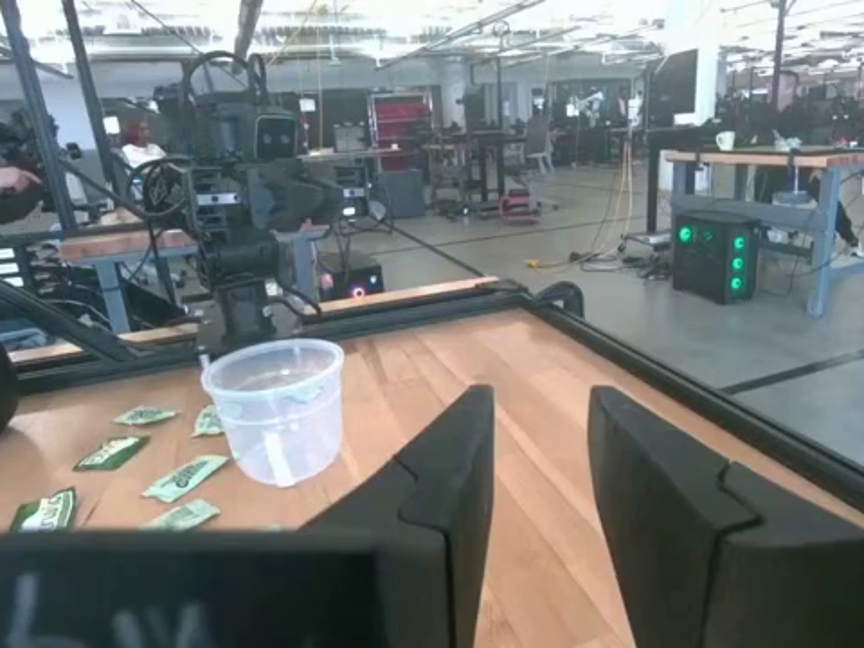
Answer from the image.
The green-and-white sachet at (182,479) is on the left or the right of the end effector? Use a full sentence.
Aligning the TCP with the green-and-white sachet at (182,479) requires a shift to the left.

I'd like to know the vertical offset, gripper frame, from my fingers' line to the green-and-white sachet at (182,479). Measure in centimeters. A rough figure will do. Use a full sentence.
The up/down offset of the green-and-white sachet at (182,479) from the tool axis, in the gripper's own frame, is 22 cm down.

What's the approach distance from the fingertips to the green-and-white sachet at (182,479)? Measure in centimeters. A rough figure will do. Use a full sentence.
Depth-wise, along the approach, the green-and-white sachet at (182,479) lies in front of the fingers by 29 cm.

